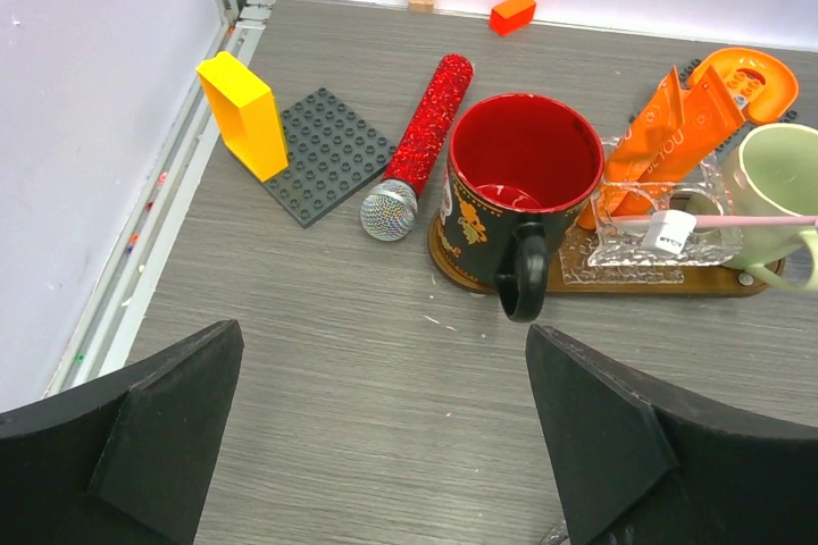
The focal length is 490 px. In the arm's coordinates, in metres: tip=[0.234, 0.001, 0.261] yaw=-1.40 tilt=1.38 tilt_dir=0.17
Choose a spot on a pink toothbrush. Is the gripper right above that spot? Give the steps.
Pink toothbrush: at (771, 220)
Where the gripper would land: (384, 458)
Error right in the image: about 0.243 m
Error up in the image: about 0.119 m
Image right, in the arm's axes = (cos(yaw), sin(yaw)) = (cos(-1.40), sin(-1.40)) = (0.170, -0.985)
Image up, in the arm's axes = (-sin(yaw), cos(yaw)) = (0.985, 0.170)
Move = error right * image right + error up * image up = 0.243 * (0.170, -0.985) + 0.119 * (0.985, 0.170) = (0.159, -0.219) m
Goal = tip + move = (0.234, 0.001) + (0.159, -0.219) = (0.393, -0.218) m
Length of the move = sqrt(0.159^2 + (-0.219)^2) = 0.271 m
Lined up (within 0.02 m)? 0.271 >= 0.02, so no
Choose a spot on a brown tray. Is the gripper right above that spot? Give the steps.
Brown tray: at (636, 282)
Where the gripper would land: (384, 458)
Error right in the image: about 0.210 m
Error up in the image: about 0.133 m
Image right, in the arm's axes = (cos(yaw), sin(yaw)) = (cos(-1.40), sin(-1.40)) = (0.170, -0.985)
Image up, in the arm's axes = (-sin(yaw), cos(yaw)) = (0.985, 0.170)
Move = error right * image right + error up * image up = 0.210 * (0.170, -0.985) + 0.133 * (0.985, 0.170) = (0.167, -0.184) m
Goal = tip + move = (0.234, 0.001) + (0.167, -0.184) = (0.401, -0.183) m
Length of the move = sqrt(0.167^2 + (-0.184)^2) = 0.248 m
Lined up (within 0.02 m)? 0.248 >= 0.02, so no
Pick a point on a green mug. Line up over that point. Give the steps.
Green mug: at (801, 170)
Where the gripper would land: (384, 458)
Error right in the image: about 0.329 m
Error up in the image: about 0.199 m
Image right, in the arm's axes = (cos(yaw), sin(yaw)) = (cos(-1.40), sin(-1.40)) = (0.170, -0.985)
Image up, in the arm's axes = (-sin(yaw), cos(yaw)) = (0.985, 0.170)
Move = error right * image right + error up * image up = 0.329 * (0.170, -0.985) + 0.199 * (0.985, 0.170) = (0.252, -0.290) m
Goal = tip + move = (0.234, 0.001) + (0.252, -0.290) = (0.486, -0.289) m
Length of the move = sqrt(0.252^2 + (-0.290)^2) = 0.384 m
Already lined up (within 0.02 m)? 0.384 >= 0.02, so no
